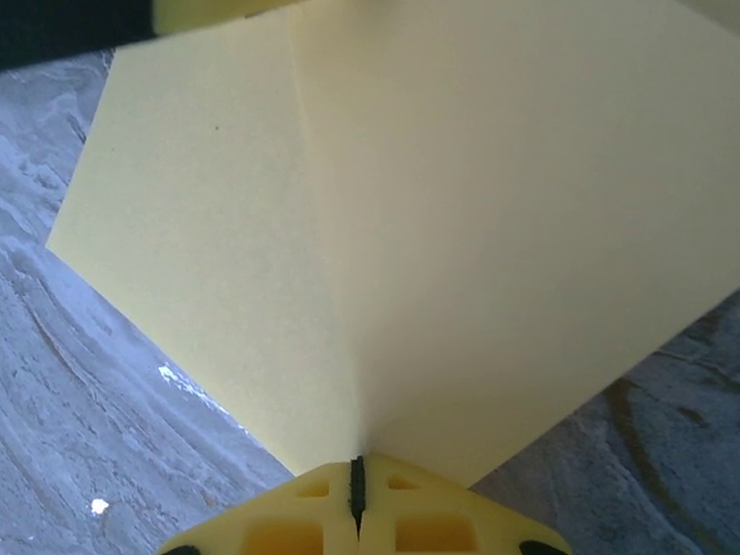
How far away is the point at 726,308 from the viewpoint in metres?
0.063

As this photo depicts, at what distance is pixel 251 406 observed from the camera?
0.103 metres

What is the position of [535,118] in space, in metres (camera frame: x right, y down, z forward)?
(0.021, -0.020, 0.066)

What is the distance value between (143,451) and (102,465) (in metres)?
0.021

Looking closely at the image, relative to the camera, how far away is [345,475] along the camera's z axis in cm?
8.1

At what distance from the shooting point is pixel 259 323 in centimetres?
9.6

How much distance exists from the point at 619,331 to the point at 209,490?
9.5 centimetres

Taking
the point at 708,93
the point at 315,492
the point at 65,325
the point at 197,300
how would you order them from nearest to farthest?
the point at 708,93 < the point at 315,492 < the point at 197,300 < the point at 65,325

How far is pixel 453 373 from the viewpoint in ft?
0.264

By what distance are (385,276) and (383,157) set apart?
1.8 cm

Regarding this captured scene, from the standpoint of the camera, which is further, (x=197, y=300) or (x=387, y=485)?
(x=197, y=300)

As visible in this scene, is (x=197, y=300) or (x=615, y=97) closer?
(x=615, y=97)

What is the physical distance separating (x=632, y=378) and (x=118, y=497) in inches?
5.16

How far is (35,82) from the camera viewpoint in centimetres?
10.6

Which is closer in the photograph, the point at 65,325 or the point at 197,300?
the point at 197,300

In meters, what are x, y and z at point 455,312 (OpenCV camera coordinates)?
(0.013, 0.005, 0.078)

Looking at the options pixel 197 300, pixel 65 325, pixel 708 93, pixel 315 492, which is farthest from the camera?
pixel 65 325

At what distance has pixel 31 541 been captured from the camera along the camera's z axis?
16.8 centimetres

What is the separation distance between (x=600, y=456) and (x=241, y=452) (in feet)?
0.231

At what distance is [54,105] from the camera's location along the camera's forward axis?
105mm

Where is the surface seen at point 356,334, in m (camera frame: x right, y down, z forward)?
(-0.002, 0.010, 0.087)

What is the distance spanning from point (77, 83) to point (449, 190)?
0.079 meters

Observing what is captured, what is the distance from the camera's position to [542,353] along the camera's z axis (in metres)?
0.073
